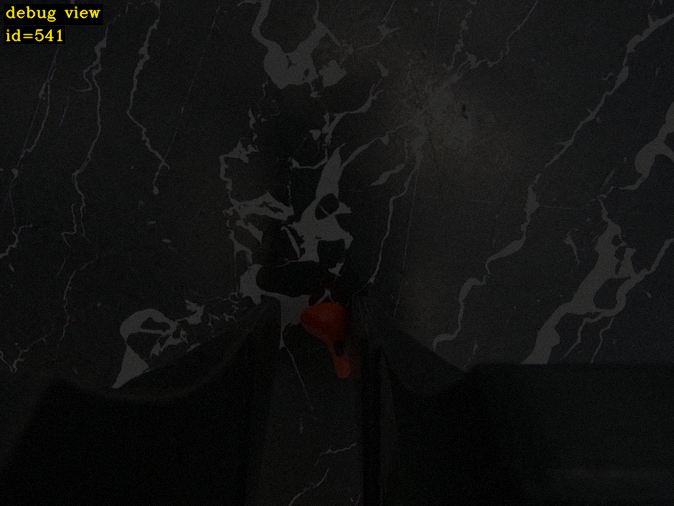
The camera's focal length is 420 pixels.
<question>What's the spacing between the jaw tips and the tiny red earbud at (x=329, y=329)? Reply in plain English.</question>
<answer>The gap is 1.0 cm.</answer>
